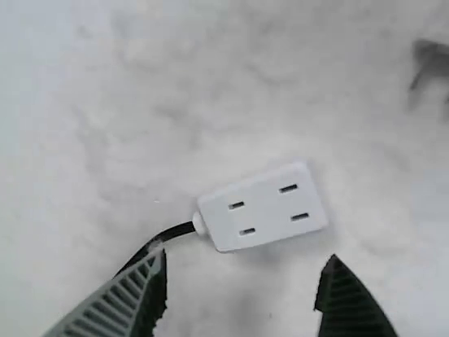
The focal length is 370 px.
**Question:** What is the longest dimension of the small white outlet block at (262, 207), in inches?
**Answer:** Roughly 1.8 in.

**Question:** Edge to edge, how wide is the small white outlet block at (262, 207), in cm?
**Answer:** Roughly 2.6 cm.

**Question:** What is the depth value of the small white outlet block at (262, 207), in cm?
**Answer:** Around 14.2 cm.

